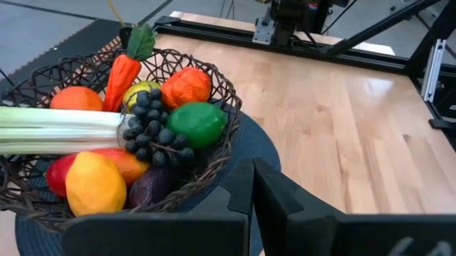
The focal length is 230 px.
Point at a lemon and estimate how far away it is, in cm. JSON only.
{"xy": [95, 183], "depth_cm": 22.7}
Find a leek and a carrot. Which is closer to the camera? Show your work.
Leek: at (58, 131), depth ≈ 26.9 cm
Carrot: at (122, 71), depth ≈ 37.3 cm
Compare the depths: 26.9 < 37.3
Closer to the camera: leek
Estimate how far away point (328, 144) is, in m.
0.430
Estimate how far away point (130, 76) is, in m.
0.379
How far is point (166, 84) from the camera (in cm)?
34.8
